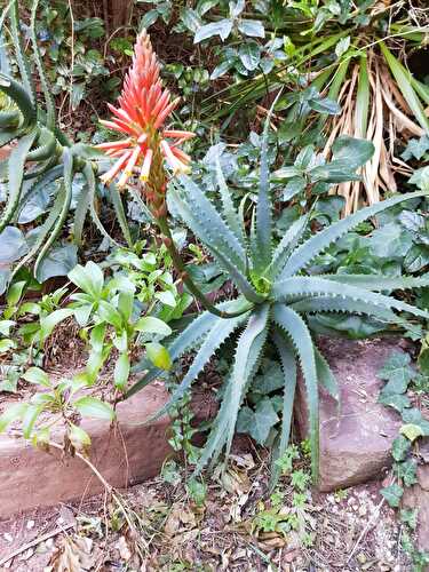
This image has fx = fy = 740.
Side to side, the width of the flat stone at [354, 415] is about 0.7 ft.
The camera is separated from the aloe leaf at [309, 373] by 4.5 ft.
